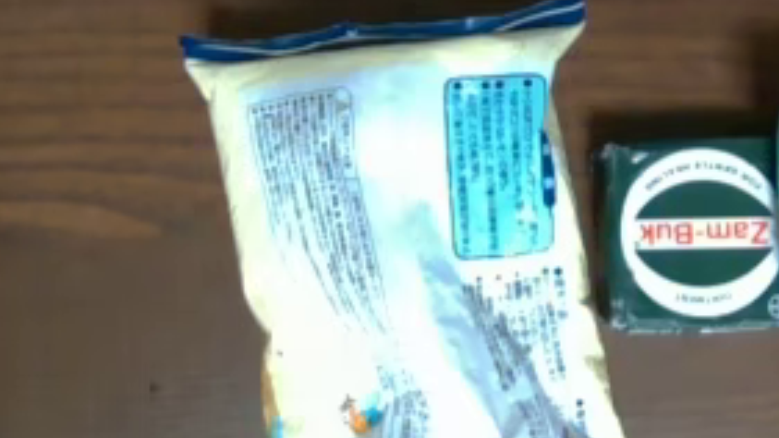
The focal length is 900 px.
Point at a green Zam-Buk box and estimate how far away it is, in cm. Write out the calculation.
Pixel: (697, 270)
Opposite edges: (694, 143), (703, 332)
Apparent size = √((703 - 694)² + (332 - 143)²) = 189 px
Actual size ≈ 6.2 cm
Depth = focal length · actual size / apparent size = 900 · 6.2 / 189 = 29.5 cm
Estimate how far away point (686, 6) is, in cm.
33.2
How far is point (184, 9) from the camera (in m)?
0.332
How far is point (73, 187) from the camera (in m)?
0.325
